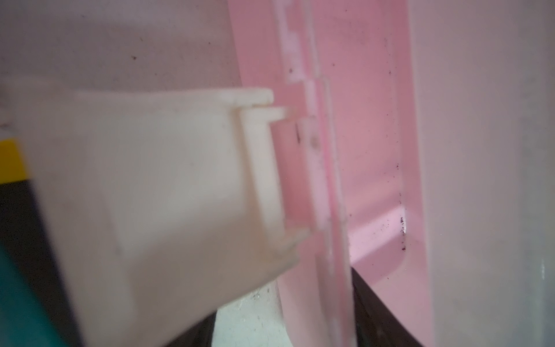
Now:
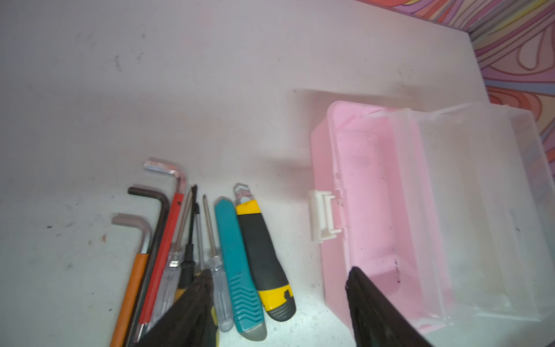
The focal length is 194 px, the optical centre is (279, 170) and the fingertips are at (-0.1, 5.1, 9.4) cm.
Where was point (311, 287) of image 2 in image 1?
[253, 300]
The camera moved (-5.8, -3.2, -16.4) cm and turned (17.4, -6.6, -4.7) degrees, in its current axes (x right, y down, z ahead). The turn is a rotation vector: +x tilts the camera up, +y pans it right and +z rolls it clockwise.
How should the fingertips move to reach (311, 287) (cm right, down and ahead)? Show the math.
In image 1: (253, 300)
Lens distortion: small
Corrected for the turn = (253, 300) rotated by (-17.4, 6.6, 4.7) degrees = (254, 405)
Parallax in y = 405 - 287 = 118 px
Pixels from centre = 405 - 170 = 235 px
Depth = (focal length · move down - pixels from centre · move ahead) / parallax = (194 · (-3.2) - 235 · (-16.4)) / 118 = (-620.8 - (-3854)) / 118 = 3233.2 / 118 = 27.4 cm
Right of the camera ≈ 4.5 cm
Down from the camera ≈ 15.5 cm
Offset = (right, down, depth) - fingertips = (4.5, 15.5, 27.4) - (-0.1, 5.1, 9.4) = (4.6, 10.4, 18.0) cm
Between the fingers? no
